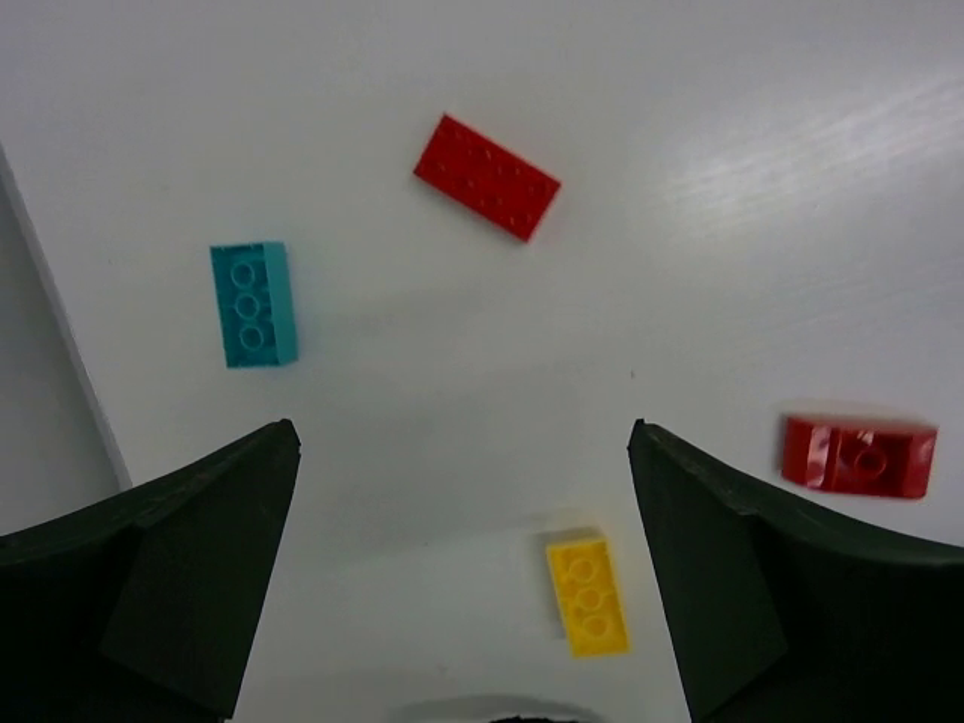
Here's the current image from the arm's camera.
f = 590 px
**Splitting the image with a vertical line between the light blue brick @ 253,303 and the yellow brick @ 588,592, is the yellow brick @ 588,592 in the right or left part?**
Right

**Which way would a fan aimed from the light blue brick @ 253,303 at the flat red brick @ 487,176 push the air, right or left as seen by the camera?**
Right

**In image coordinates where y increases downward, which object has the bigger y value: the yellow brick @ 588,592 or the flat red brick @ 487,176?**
The yellow brick

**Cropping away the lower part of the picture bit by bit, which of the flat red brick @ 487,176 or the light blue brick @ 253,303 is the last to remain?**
The flat red brick

